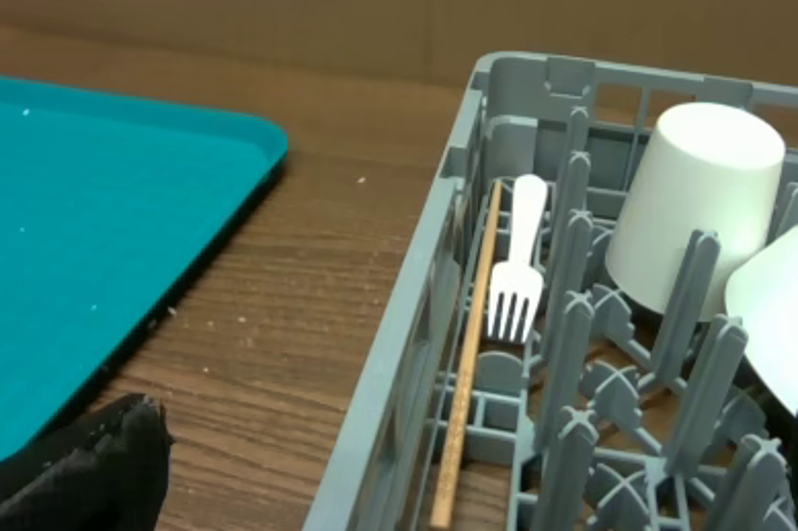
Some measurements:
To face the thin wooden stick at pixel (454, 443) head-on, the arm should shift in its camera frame down.
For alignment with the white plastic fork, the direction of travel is right.
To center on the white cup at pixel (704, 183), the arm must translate right.
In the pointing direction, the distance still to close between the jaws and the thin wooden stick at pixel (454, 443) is 0.12 m.
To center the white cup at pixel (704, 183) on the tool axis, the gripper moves 0.10 m right and 0.05 m down.
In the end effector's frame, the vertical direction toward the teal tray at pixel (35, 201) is down.
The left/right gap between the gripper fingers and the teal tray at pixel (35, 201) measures 0.27 m left.
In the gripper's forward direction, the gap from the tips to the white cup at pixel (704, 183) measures 0.19 m.
